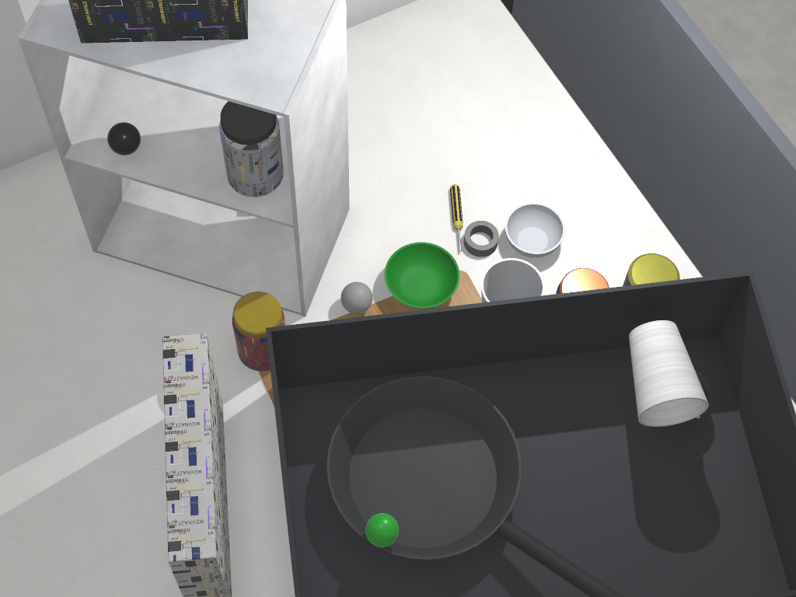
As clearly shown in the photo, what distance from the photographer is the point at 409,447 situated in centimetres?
173.1

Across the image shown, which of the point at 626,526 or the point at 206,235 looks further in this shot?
the point at 206,235

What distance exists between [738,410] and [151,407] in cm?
76.0

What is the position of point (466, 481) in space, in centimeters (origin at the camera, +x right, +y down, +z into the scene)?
(8.5, 23.0, 171.1)

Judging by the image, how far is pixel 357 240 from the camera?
1.883 meters

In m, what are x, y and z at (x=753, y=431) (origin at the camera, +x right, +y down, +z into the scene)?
(0.450, 0.168, 1.722)

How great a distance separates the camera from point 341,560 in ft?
5.458

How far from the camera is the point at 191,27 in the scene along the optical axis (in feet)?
4.735

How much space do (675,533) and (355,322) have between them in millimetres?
478

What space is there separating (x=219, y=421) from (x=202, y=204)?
0.364 m

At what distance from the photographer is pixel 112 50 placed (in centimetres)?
145.4

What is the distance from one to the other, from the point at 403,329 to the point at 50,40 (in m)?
0.534

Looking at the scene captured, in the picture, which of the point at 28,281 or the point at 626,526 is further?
the point at 28,281

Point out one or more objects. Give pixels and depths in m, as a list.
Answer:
- jar (251, 149): 1.544 m
- bowl (422, 275): 1.852 m

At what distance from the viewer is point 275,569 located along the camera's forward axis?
166.2 cm

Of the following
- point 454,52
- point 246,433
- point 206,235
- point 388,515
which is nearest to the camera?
point 388,515

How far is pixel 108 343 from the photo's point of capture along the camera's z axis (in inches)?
70.88

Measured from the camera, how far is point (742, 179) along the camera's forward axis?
1.832 m
